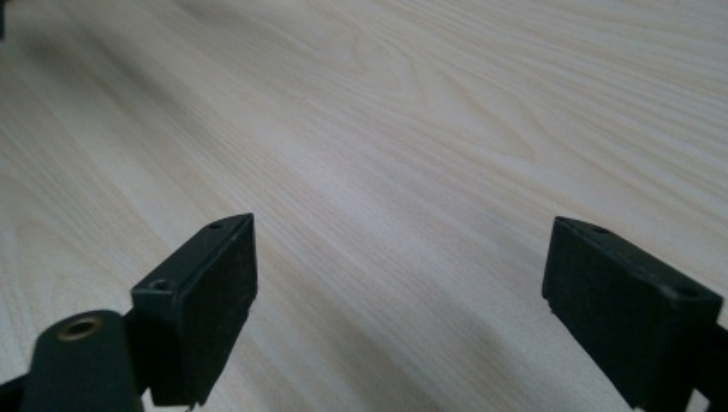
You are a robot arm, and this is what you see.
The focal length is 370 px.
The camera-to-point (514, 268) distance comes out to 14 cm.
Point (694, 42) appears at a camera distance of 19 cm.
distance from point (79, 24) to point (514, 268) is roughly 29 cm
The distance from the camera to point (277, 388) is 12 cm.
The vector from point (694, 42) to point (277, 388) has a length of 26 cm.
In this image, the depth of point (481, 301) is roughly 13 cm.
